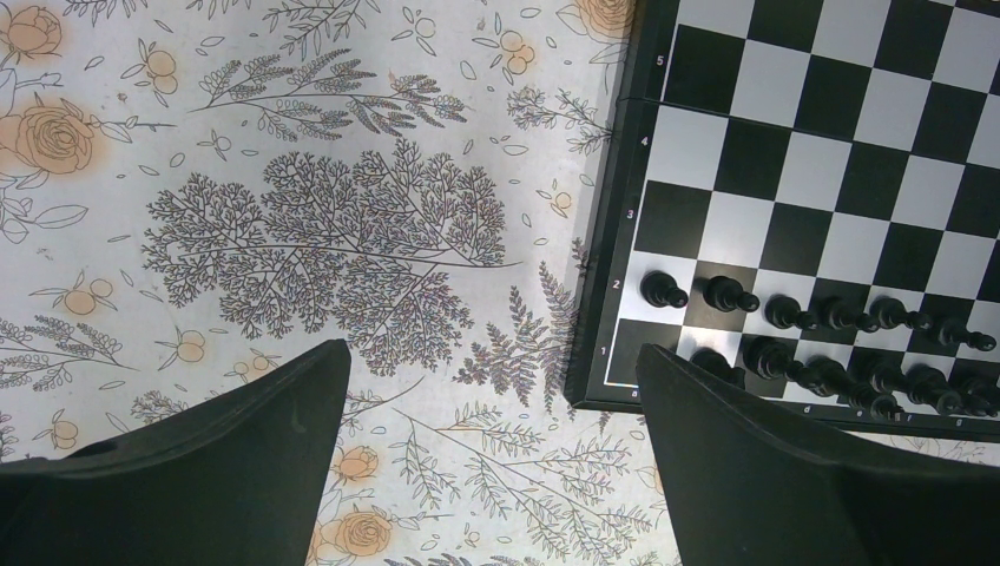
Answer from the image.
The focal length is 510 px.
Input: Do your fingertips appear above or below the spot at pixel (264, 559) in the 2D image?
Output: above
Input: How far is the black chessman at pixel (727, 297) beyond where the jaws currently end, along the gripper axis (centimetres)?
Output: 6.2 centimetres
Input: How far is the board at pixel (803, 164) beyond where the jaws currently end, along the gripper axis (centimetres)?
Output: 10.9 centimetres
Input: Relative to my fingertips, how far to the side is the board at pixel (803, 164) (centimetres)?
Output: 13.9 centimetres to the right
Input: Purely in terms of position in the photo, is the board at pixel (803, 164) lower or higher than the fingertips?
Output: higher
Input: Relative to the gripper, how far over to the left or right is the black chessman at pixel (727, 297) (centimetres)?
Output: 10.4 centimetres to the right
